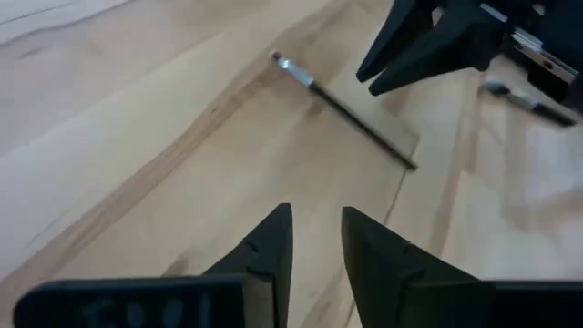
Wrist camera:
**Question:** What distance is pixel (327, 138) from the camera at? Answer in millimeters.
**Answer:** That's 205 millimetres.

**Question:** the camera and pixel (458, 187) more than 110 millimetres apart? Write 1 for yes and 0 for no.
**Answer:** 1

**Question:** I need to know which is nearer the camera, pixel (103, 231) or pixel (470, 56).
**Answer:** That's pixel (103, 231).

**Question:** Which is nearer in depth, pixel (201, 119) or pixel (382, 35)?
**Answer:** That would be pixel (201, 119).

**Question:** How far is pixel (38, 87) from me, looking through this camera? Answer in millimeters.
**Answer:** Pixel (38, 87) sits about 148 millimetres away.

